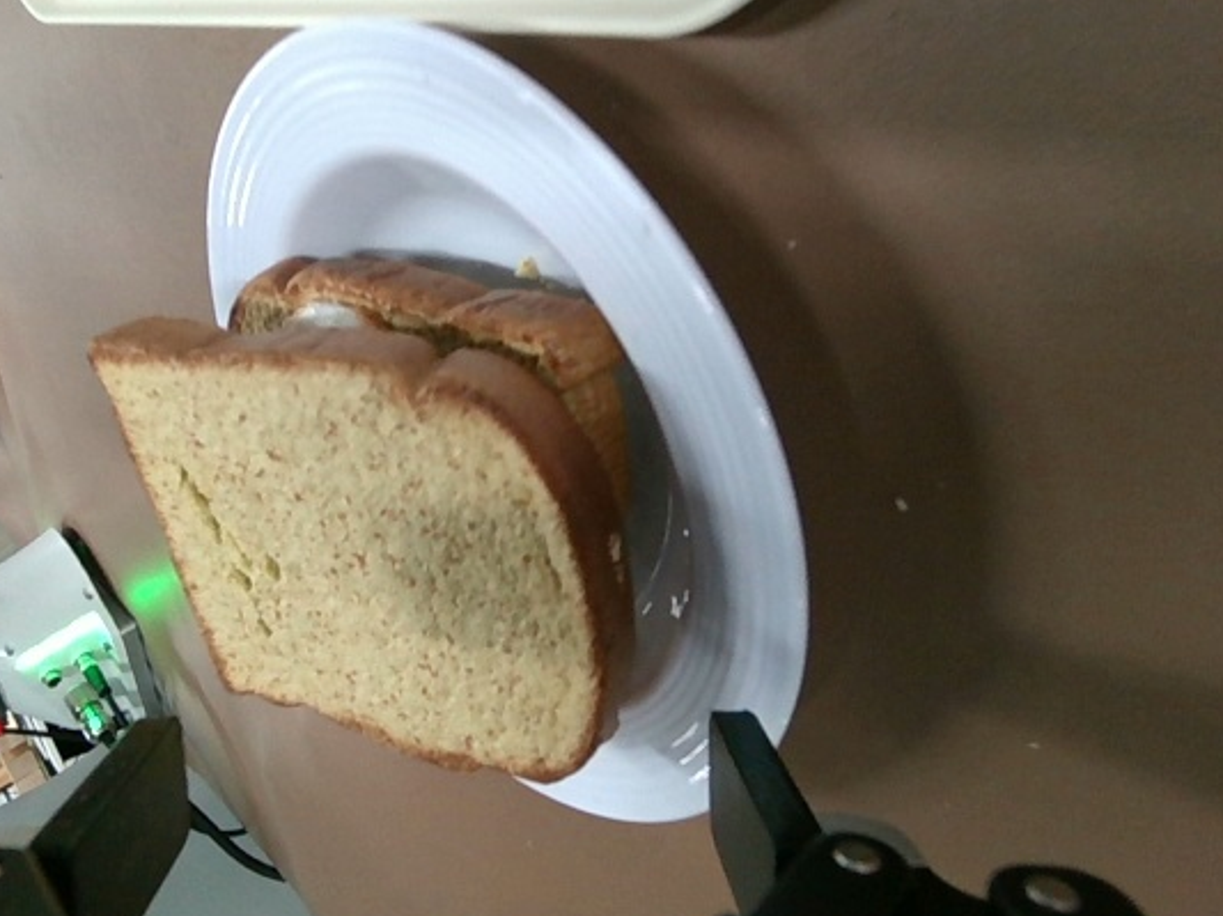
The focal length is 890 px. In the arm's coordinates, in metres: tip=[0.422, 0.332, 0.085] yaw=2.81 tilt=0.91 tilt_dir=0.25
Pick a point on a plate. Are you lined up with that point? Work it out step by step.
Plate: at (372, 134)
Going straight down, the gripper lands at: (557, 643)
Error right in the image: about -0.091 m
Error up in the image: about 0.079 m
Image right, in the arm's axes = (cos(yaw), sin(yaw)) = (cos(2.81), sin(2.81)) = (-0.946, 0.326)
Image up, in the arm's axes = (-sin(yaw), cos(yaw)) = (-0.326, -0.946)
Move = error right * image right + error up * image up = -0.091 * (-0.946, 0.326) + 0.079 * (-0.326, -0.946) = (0.060, -0.104) m
Target = tip + move = (0.422, 0.332) + (0.060, -0.104) = (0.482, 0.228) m
Length of the move = sqrt(0.060^2 + (-0.104)^2) = 0.120 m
Lined up (within 0.02 m)? 0.120 >= 0.02, so no
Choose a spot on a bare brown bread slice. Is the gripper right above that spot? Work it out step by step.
Bare brown bread slice: at (388, 513)
Going straight down, the gripper lands at: (557, 643)
Error right in the image: about -0.041 m
Error up in the image: about 0.015 m
Image right, in the arm's axes = (cos(yaw), sin(yaw)) = (cos(2.81), sin(2.81)) = (-0.946, 0.326)
Image up, in the arm's axes = (-sin(yaw), cos(yaw)) = (-0.326, -0.946)
Move = error right * image right + error up * image up = -0.041 * (-0.946, 0.326) + 0.015 * (-0.326, -0.946) = (0.034, -0.028) m
Target = tip + move = (0.422, 0.332) + (0.034, -0.028) = (0.456, 0.304) m
Length of the move = sqrt(0.034^2 + (-0.028)^2) = 0.044 m
Lined up (within 0.02 m)? 0.044 >= 0.02, so no
